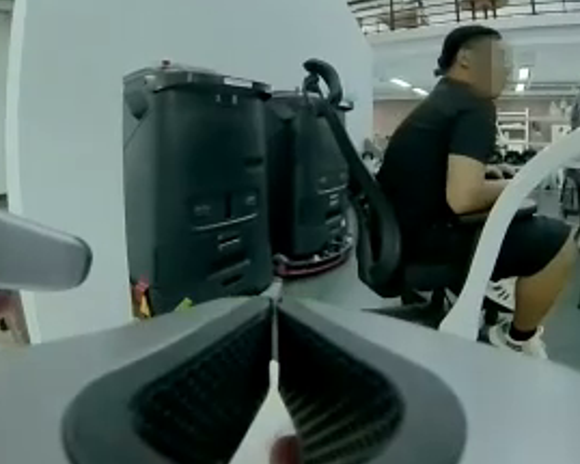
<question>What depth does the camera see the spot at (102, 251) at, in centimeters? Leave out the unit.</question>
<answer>73</answer>
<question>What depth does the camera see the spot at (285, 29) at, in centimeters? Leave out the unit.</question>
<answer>222</answer>
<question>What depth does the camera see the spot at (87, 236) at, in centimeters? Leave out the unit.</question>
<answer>69</answer>
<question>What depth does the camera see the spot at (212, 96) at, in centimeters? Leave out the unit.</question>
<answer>106</answer>
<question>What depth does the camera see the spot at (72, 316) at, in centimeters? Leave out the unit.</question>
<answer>70</answer>
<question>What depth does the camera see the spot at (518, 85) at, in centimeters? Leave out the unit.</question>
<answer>440</answer>
